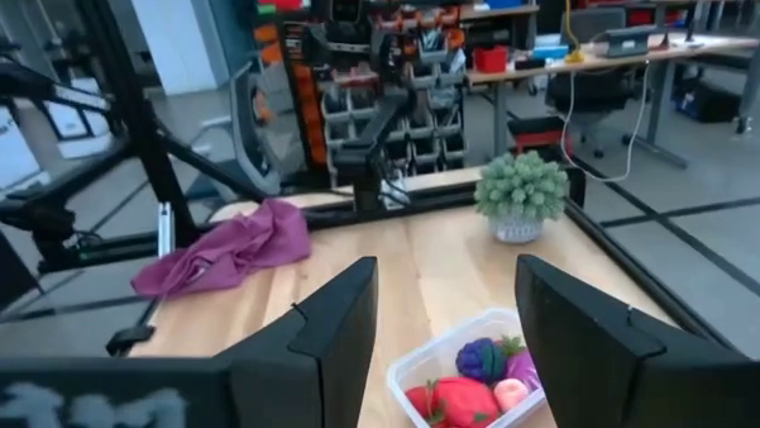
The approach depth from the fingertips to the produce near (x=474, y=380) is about 23.4 centimetres.
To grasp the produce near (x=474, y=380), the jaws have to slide right.
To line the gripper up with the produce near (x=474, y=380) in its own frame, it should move 6.0 centimetres to the right and 26.5 centimetres down.
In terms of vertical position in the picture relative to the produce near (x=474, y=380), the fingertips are further up.
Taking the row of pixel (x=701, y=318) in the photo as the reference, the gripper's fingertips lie above it.
